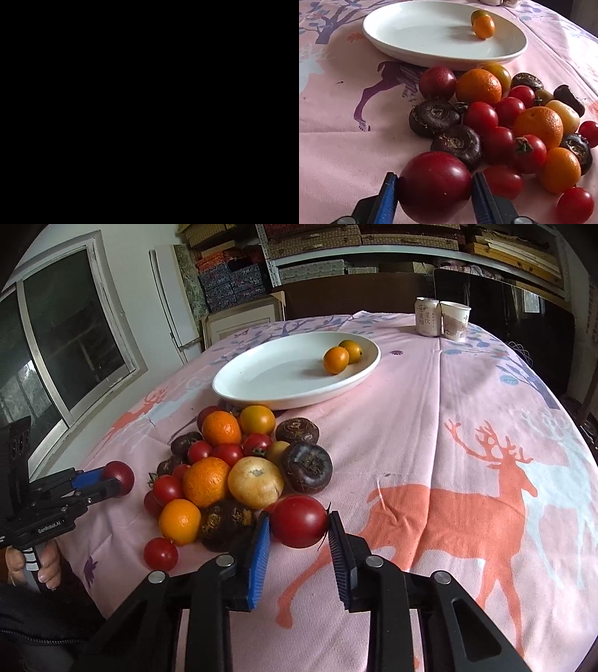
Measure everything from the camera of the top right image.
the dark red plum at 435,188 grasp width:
4 centimetres
